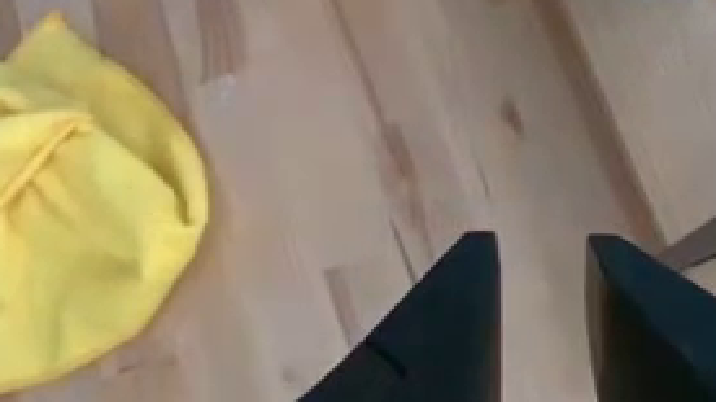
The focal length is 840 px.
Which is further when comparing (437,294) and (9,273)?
(9,273)

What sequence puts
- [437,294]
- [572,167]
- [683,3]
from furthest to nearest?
[572,167]
[683,3]
[437,294]

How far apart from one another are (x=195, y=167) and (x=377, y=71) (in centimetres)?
11.3

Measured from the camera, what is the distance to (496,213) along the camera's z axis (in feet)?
1.51

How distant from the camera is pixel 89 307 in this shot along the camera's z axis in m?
0.48

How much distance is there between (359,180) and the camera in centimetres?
47.9

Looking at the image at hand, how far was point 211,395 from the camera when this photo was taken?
475mm

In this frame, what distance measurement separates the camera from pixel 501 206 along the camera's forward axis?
0.46 meters

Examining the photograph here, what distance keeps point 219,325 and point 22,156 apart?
138 mm

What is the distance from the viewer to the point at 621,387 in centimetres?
9.2

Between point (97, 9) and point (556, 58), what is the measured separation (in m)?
0.28

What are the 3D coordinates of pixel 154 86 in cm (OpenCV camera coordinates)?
(-11.6, -6.8, 51.3)

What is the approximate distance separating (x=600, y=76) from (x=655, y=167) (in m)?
0.05

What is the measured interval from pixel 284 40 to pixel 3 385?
0.779ft

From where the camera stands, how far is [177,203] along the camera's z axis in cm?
46.8

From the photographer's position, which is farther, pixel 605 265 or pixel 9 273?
pixel 9 273

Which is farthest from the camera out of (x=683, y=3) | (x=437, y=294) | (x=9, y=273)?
(x=9, y=273)

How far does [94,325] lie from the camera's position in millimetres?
480

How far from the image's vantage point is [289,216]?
48.3cm

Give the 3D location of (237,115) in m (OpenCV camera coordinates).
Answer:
(-0.067, -0.050, 0.500)

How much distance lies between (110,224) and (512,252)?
0.696ft

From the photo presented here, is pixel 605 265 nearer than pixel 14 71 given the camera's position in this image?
Yes

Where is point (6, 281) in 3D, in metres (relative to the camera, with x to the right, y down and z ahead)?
(-0.188, 0.042, 0.498)
